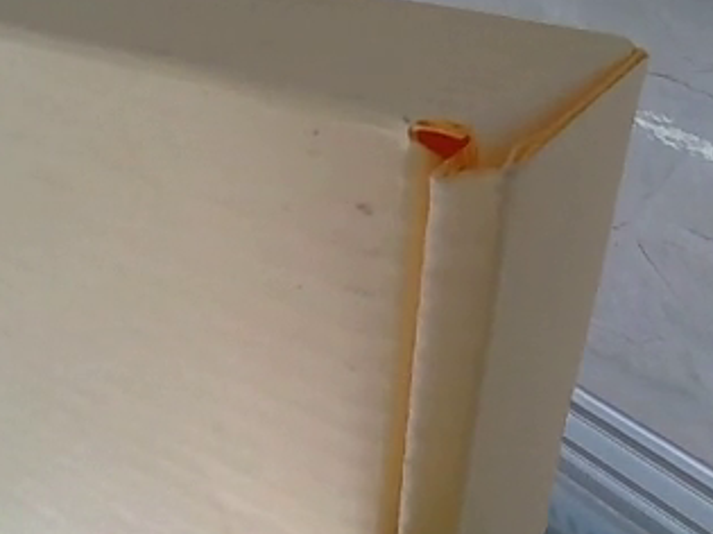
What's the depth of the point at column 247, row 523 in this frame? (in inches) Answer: 3.5 inches
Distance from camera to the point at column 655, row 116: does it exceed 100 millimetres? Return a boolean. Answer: true
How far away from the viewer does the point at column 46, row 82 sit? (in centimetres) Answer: 7.9 centimetres
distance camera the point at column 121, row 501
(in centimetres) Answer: 10.2 centimetres
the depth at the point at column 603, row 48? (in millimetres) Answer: 83 millimetres
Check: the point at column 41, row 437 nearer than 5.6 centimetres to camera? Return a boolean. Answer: false
